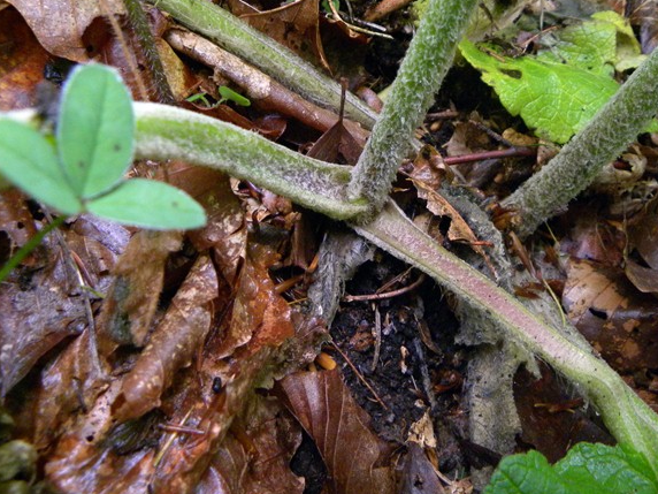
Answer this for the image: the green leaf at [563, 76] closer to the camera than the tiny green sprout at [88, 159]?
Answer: no
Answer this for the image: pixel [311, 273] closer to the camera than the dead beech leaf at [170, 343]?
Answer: no
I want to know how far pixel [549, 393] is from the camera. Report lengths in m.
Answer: 0.188 m
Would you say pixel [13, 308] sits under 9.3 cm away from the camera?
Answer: no
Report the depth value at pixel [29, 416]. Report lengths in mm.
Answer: 137 mm
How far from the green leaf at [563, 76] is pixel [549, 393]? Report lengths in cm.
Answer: 10.3 cm
